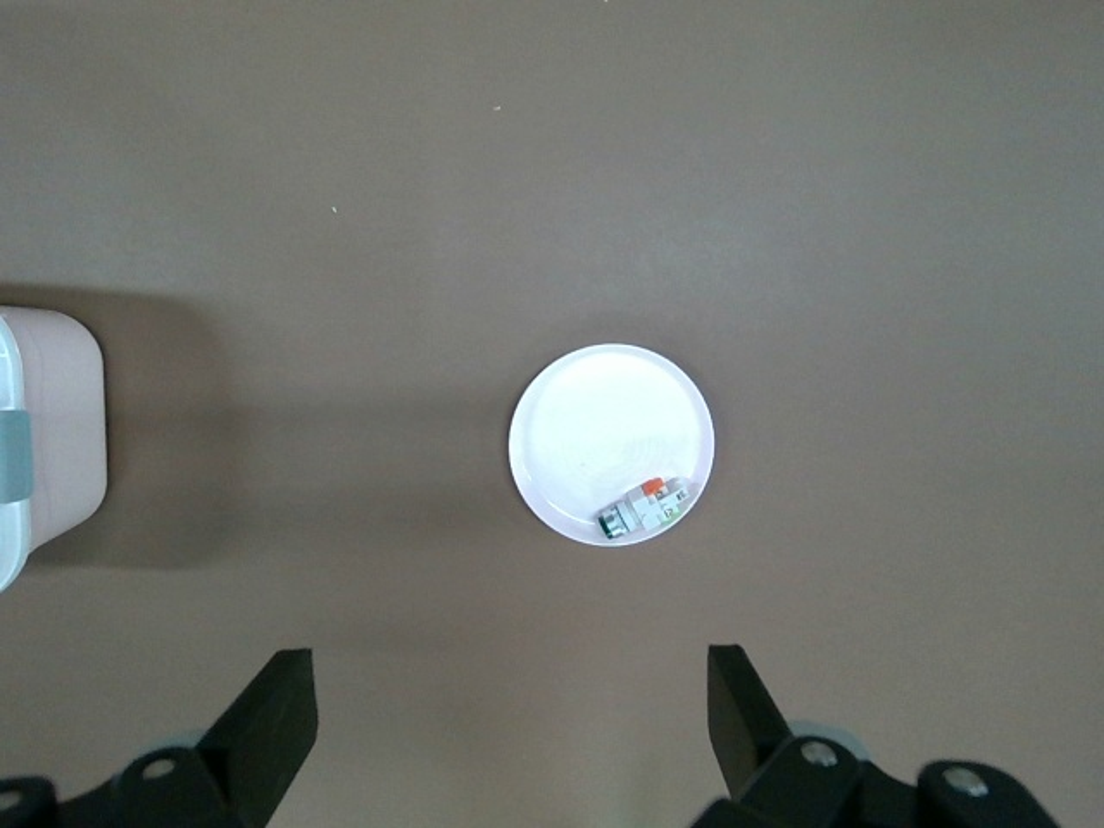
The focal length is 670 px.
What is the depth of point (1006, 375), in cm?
60.8
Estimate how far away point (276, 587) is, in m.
0.637
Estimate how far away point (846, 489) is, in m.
0.624
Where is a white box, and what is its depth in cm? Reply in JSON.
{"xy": [52, 361], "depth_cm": 52.0}
